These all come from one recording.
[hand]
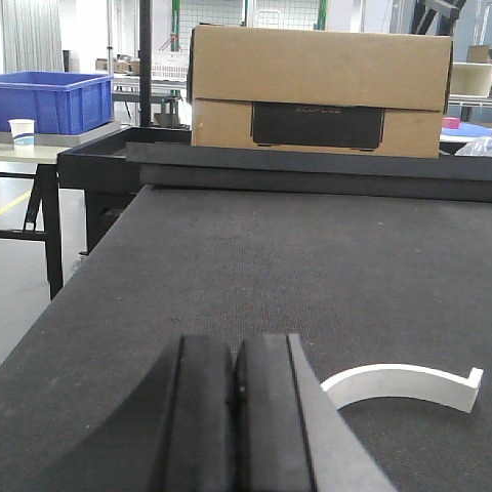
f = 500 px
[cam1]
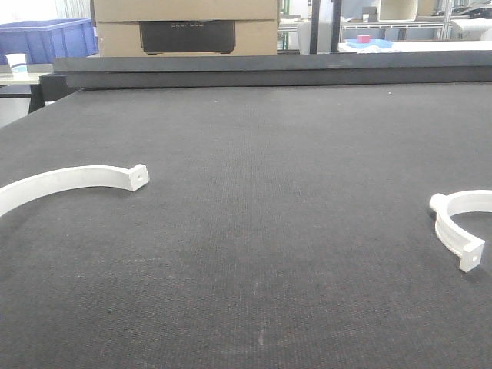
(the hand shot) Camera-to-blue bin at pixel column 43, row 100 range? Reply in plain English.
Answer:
The z-distance from the camera to the blue bin at pixel column 43, row 100 is 149.2cm.
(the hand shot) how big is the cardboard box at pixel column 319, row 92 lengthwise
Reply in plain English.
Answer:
Physically, the cardboard box at pixel column 319, row 92 is about 46.9cm in length.
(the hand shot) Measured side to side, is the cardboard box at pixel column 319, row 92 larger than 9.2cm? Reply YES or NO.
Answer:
YES
